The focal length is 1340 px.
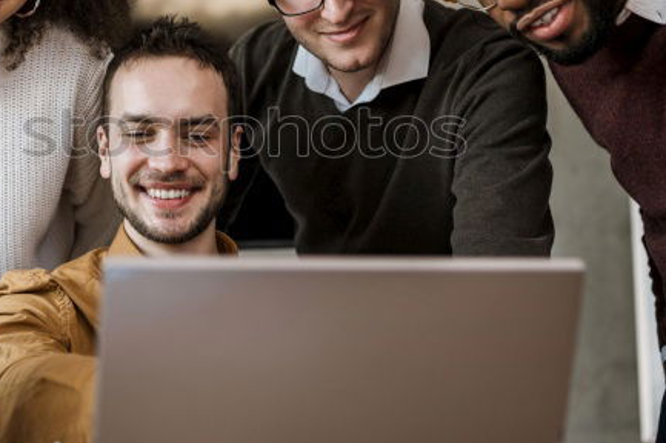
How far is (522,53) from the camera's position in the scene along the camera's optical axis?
2214 mm

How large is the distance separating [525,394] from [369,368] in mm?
138

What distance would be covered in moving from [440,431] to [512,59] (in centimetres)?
123

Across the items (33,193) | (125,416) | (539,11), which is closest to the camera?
(125,416)

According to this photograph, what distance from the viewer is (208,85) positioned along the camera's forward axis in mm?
2113

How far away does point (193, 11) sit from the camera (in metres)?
3.70

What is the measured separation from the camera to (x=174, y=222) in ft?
6.66

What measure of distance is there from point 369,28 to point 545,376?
1203 millimetres

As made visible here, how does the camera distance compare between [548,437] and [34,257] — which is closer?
[548,437]

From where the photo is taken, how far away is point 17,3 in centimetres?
221

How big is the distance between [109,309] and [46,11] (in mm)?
1605

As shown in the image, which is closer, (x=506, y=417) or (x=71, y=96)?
(x=506, y=417)

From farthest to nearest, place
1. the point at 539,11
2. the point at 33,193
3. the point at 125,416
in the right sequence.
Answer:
1. the point at 33,193
2. the point at 539,11
3. the point at 125,416

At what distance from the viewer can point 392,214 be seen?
230 centimetres

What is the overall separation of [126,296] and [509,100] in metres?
1.29

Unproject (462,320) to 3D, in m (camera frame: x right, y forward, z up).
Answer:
(0.10, 1.04, -0.08)

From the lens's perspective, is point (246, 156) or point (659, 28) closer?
point (659, 28)

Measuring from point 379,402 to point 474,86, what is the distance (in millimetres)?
1220

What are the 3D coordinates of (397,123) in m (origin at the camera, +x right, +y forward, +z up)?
(0.11, 2.28, 0.17)

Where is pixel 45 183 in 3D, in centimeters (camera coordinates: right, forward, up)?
(-49, 226, 6)

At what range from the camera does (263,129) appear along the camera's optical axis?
236cm

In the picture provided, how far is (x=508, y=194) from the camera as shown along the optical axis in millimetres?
2069

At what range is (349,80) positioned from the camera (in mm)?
2290
